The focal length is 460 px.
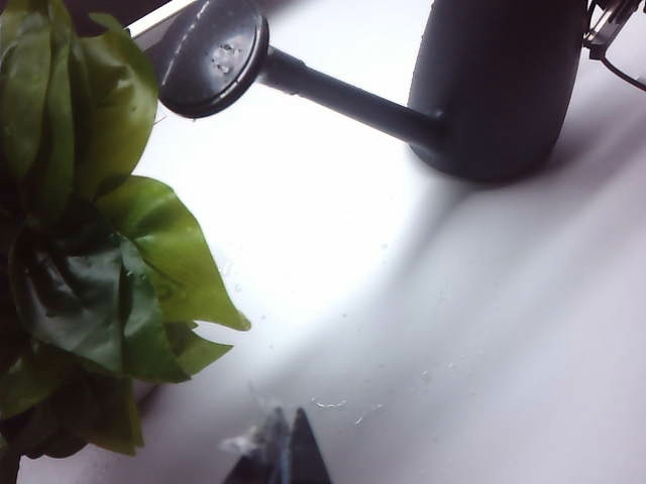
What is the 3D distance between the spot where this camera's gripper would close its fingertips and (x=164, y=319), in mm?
80

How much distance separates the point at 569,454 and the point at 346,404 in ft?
0.483

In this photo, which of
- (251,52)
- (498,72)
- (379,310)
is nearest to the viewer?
(251,52)

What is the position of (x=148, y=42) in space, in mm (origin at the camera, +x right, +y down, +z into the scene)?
(-226, -249, 571)

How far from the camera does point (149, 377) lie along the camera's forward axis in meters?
0.154

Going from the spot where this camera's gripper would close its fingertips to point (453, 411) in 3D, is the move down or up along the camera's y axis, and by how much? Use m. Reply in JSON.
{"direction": "down", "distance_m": 0.078}

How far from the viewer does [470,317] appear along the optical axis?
1.143 ft

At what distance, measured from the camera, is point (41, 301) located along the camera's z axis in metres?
0.150

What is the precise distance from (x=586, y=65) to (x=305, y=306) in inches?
14.55

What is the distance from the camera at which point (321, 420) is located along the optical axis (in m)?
0.326

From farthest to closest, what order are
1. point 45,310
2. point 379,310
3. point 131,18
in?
point 131,18, point 379,310, point 45,310

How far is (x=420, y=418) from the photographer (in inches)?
12.51

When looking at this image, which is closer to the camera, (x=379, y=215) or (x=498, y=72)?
(x=498, y=72)

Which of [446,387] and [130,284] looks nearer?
[130,284]

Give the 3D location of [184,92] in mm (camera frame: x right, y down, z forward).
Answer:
(-78, -81, 245)

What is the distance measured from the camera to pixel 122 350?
0.494 ft

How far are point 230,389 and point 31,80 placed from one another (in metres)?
0.254

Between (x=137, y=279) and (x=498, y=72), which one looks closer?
(x=137, y=279)

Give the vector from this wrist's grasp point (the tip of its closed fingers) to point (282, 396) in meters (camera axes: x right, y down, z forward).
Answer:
(-0.027, 0.075, 0.243)

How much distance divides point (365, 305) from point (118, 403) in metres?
0.215

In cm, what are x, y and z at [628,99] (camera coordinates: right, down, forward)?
(27.8, -13.5, 43.1)

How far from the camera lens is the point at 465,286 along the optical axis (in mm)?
361

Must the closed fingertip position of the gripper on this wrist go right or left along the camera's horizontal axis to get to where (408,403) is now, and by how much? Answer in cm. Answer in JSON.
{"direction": "right", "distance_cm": 6.3}

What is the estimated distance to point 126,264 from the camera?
157 mm

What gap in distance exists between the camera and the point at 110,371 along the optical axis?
149 mm

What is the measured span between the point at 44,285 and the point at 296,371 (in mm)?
221
